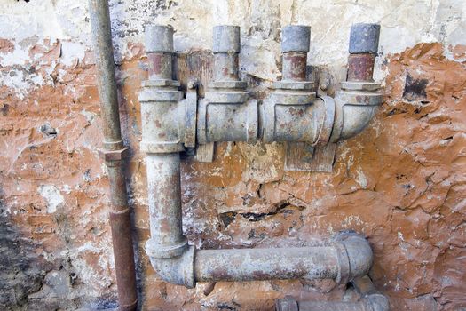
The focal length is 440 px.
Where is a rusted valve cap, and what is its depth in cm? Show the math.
Pixel: (364, 38)
Edge pixels: (352, 53), (375, 24)
Size in pixels = √((375 − 352)² + (53 − 24)²) = 37 px
True size ≈ 7.0 cm
Depth = focal length × true size ÷ size in pixels = 440 × 7.0 ÷ 37 = 83.2 cm
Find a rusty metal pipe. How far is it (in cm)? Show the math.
Pixel: (287, 261)
Edge pixels: (194, 268), (370, 256)
Size in pixels = √((370 − 194)² + (268 − 256)²) = 176 px
True size ≈ 36.2 cm
Depth = focal length × true size ÷ size in pixels = 440 × 36.2 ÷ 176 = 90.5 cm
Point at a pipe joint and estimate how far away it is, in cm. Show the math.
Pixel: (355, 108)
Edge pixels: (335, 141), (370, 83)
Size in pixels = √((370 − 335)² + (141 − 83)²) = 68 px
True size ≈ 13.2 cm
Depth = focal length × true size ÷ size in pixels = 440 × 13.2 ÷ 68 = 85.4 cm
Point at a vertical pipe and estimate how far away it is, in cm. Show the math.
Pixel: (162, 147)
Edge pixels: (157, 25), (166, 258)
Size in pixels = √((166 − 157)² + (258 − 25)²) = 233 px
True size ≈ 45.4 cm
Depth = focal length × true size ÷ size in pixels = 440 × 45.4 ÷ 233 = 85.7 cm
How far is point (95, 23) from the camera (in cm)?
84.7
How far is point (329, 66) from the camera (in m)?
0.927
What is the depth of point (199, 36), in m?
0.911
